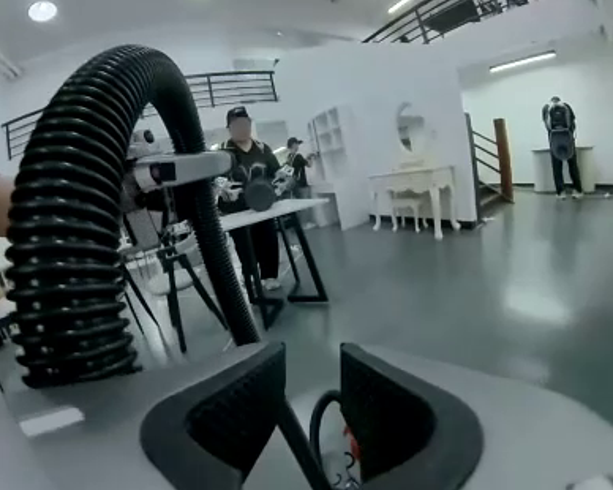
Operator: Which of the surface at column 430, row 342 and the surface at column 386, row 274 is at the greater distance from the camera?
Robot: the surface at column 386, row 274
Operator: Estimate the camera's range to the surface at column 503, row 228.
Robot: 2.16 m
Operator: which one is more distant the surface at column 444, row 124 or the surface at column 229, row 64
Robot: the surface at column 229, row 64
